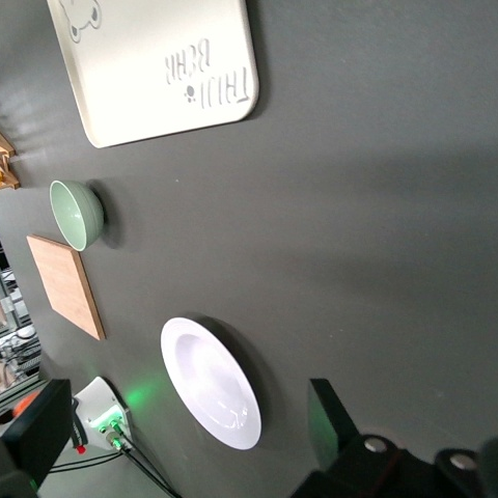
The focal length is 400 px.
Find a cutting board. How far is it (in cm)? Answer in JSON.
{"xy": [58, 264], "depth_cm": 100.4}
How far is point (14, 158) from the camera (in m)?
1.01
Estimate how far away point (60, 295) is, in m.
1.09
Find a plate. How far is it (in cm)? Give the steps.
Position in the image: (209, 379)
Endpoints: (169, 320), (252, 445)
Apparent span = √((252 − 169)² + (445 − 320)²) = 150 px
Actual span ≈ 22.2 cm
Distance from the camera = focal length × actual span ÷ apparent span = 400 × 22.2 ÷ 150 = 59.2 cm
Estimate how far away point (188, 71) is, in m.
0.44
